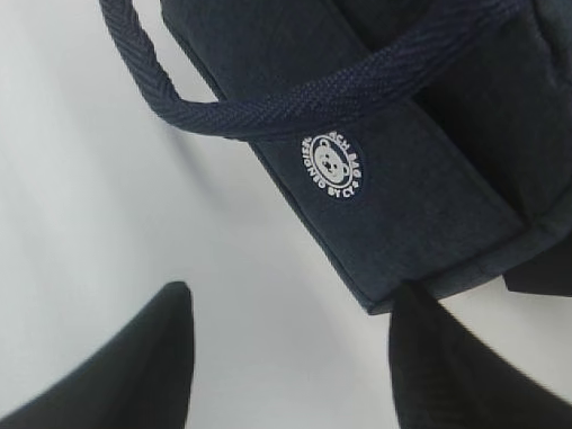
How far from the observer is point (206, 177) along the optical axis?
0.933 ft

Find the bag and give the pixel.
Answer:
(372,57)

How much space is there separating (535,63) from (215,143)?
0.610ft

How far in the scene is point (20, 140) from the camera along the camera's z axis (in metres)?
0.272

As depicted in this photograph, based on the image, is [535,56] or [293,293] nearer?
[535,56]

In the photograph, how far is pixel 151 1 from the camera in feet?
1.020

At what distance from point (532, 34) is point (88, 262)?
0.209m

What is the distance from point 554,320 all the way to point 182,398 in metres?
0.245

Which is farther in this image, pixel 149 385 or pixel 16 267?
pixel 16 267

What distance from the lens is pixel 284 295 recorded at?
272mm

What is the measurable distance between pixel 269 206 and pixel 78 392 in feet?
0.691

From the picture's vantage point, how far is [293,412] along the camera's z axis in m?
0.256

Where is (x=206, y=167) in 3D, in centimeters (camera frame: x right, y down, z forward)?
(-4.1, -2.5, 28.6)

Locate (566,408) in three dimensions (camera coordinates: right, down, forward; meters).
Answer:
(0.038, 0.026, 0.077)

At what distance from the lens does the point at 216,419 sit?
249mm

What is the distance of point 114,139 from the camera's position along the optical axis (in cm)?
28.1

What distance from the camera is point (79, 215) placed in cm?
26.6

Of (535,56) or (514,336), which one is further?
(514,336)
